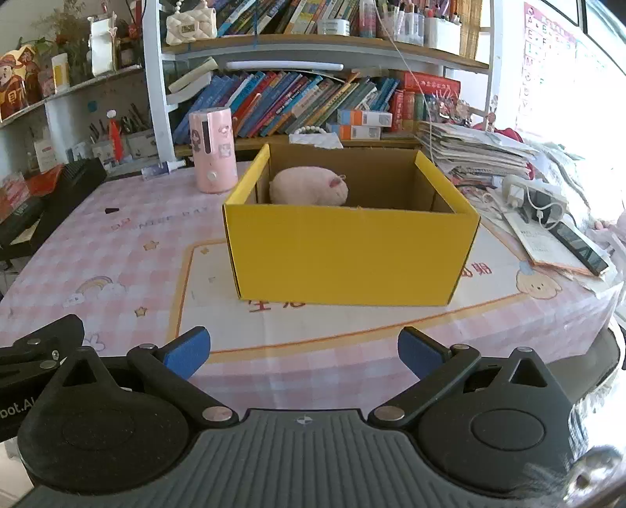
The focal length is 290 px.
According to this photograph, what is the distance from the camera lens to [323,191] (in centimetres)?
38.1

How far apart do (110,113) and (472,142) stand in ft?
2.890

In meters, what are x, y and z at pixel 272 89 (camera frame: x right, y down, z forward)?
(-0.080, -0.455, 0.684)

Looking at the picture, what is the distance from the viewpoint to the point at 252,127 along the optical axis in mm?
740

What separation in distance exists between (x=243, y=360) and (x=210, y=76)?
0.696 metres

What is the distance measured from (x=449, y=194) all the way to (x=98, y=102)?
1.131m

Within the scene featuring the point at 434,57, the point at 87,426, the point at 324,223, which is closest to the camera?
the point at 87,426

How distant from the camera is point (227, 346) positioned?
0.268m

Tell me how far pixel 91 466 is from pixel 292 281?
0.259m

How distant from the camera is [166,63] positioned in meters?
0.641

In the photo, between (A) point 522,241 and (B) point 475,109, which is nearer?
(A) point 522,241

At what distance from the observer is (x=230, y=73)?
2.160 feet

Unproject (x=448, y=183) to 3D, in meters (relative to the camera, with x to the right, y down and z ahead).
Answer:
(0.169, -0.087, 0.299)

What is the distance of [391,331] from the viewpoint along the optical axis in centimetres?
28.0

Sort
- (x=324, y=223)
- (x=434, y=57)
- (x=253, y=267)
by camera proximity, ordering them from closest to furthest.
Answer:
(x=324, y=223) < (x=253, y=267) < (x=434, y=57)

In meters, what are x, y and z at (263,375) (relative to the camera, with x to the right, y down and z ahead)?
(-0.034, 0.104, 0.247)

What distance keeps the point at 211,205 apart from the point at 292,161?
180mm

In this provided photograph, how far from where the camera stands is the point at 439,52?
57.8 centimetres

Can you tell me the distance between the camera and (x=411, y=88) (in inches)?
28.72

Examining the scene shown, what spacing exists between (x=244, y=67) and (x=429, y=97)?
0.563m

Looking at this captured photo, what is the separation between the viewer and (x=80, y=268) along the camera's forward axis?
0.362m

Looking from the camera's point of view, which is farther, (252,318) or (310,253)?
(252,318)

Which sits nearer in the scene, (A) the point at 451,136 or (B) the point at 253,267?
(B) the point at 253,267
